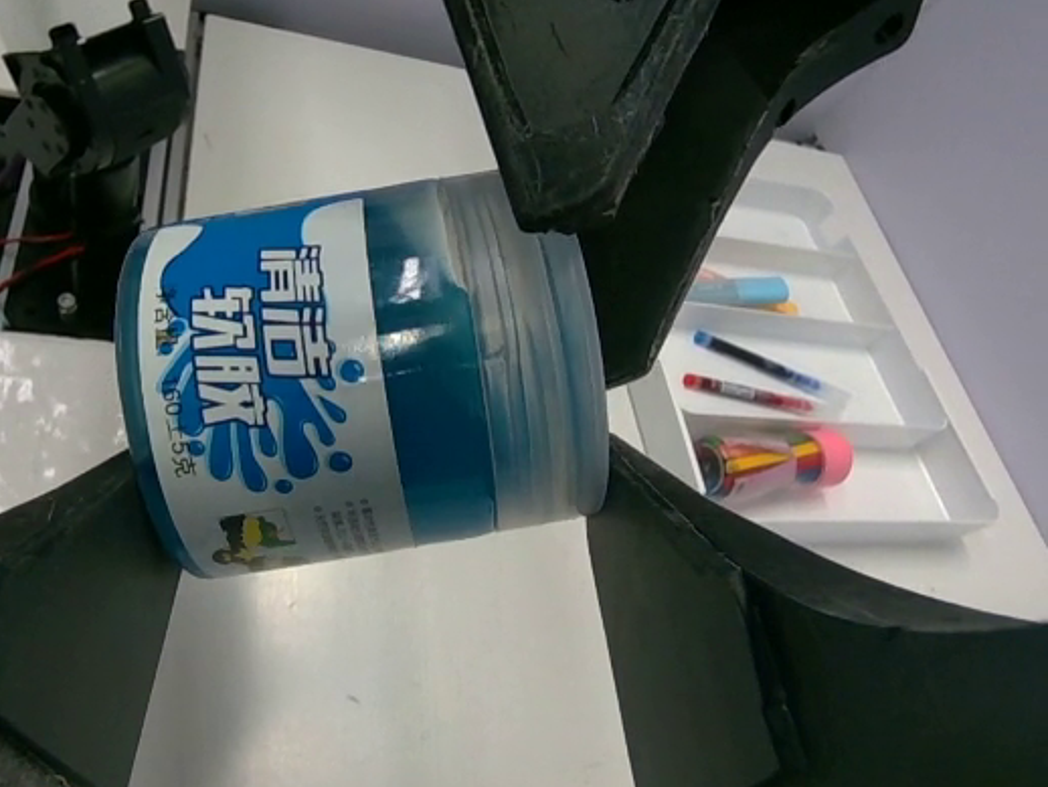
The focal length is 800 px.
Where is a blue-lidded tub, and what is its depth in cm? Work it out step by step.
Position in the image: (363, 373)
Endpoints: (126, 413), (595, 335)
Size in pixels = sqrt((595 - 126)**2 + (413 - 335)**2) = 475 px
Real size ~ 6.8 cm
Depth = focal length * real size / size in pixels = 800 * 6.8 / 475 = 11.5 cm
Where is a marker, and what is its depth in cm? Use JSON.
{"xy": [705, 383], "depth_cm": 60.9}
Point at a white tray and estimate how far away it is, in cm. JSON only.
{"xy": [915, 488], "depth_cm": 62.4}
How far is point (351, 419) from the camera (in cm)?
11.4
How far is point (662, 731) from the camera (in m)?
0.100
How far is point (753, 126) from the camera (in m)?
0.161
